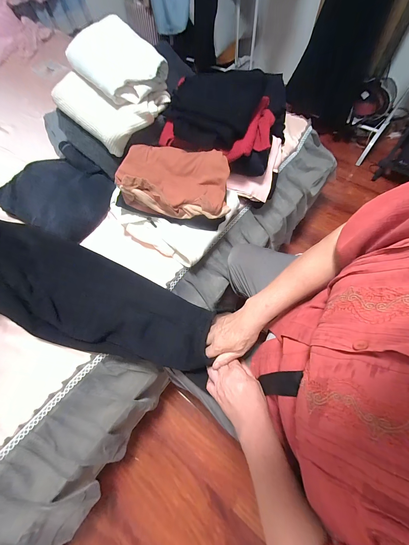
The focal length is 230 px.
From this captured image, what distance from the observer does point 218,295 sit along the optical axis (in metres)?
0.729

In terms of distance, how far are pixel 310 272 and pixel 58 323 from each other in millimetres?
546

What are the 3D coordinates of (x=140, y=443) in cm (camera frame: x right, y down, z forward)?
(-22.1, 59.0, 80.9)

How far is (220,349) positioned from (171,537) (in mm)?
738

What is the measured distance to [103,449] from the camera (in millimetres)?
593

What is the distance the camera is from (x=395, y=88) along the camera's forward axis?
52.99 inches

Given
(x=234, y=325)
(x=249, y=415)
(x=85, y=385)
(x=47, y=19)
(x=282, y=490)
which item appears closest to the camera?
(x=282, y=490)

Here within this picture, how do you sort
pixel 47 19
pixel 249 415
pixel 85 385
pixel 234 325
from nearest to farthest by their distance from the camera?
pixel 249 415 → pixel 234 325 → pixel 85 385 → pixel 47 19

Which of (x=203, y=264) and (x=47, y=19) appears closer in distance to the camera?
(x=203, y=264)

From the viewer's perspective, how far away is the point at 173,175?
2.109 ft

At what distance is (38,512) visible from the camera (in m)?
0.513

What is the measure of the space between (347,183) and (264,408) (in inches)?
58.80

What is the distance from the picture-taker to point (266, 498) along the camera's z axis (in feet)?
0.952

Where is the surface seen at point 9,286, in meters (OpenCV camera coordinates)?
(-0.451, 0.031, 0.540)

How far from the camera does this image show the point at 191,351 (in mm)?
460

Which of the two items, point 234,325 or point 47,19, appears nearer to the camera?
point 234,325

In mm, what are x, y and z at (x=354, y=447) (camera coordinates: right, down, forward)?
(118, 137, 184)

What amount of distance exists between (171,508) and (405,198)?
1.013 metres

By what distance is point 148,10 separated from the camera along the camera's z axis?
169.9 cm

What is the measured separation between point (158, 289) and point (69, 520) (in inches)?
24.71

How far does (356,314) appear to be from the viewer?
0.244 m

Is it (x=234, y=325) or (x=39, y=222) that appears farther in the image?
(x=39, y=222)

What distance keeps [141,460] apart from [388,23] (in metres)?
2.249
